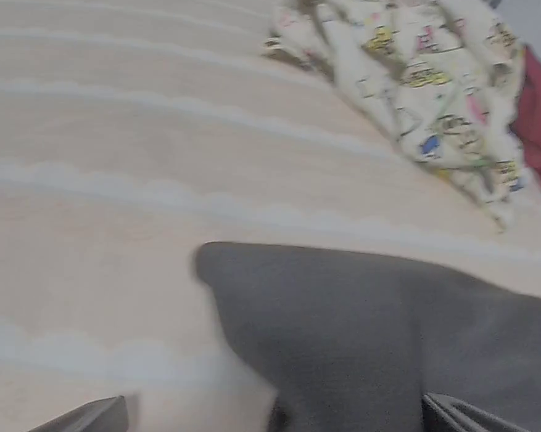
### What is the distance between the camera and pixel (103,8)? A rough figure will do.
about 26 cm

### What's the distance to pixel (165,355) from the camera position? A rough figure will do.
about 11 cm

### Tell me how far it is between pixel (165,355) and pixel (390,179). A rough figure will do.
about 18 cm

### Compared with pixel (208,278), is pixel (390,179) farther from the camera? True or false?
true

